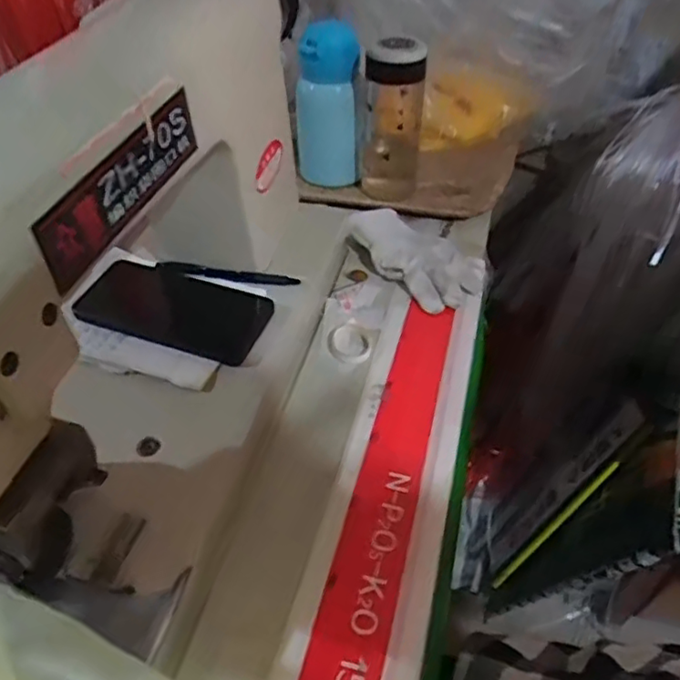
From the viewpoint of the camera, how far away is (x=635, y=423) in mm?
979

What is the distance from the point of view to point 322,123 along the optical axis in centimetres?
74.3

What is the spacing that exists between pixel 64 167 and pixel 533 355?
37.22 inches

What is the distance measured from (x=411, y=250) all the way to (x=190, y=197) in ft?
0.796

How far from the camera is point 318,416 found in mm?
526

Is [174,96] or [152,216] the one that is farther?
[152,216]

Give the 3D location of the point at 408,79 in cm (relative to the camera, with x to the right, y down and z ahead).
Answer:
(7.3, -27.4, 65.8)

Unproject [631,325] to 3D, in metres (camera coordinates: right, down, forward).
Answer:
(0.456, -0.022, 0.978)

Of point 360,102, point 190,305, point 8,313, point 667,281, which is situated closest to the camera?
point 8,313

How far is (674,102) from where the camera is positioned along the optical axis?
834 millimetres

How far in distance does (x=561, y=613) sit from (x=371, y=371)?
2.629 ft

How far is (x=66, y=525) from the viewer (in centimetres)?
40.3

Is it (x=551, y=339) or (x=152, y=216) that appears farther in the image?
(x=551, y=339)

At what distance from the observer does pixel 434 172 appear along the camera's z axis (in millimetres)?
761

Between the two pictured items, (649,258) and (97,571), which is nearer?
(97,571)

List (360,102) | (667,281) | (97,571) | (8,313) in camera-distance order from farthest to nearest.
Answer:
1. (667,281)
2. (360,102)
3. (97,571)
4. (8,313)

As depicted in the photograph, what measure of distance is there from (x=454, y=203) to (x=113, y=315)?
0.421 meters

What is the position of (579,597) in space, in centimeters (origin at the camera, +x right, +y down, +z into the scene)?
(43.1, 46.3, 112.4)

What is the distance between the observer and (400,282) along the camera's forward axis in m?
0.664

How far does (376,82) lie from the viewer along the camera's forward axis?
0.681 metres

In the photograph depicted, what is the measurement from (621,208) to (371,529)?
2.257 ft

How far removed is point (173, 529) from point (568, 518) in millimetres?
750

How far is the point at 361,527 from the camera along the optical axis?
1.552 feet
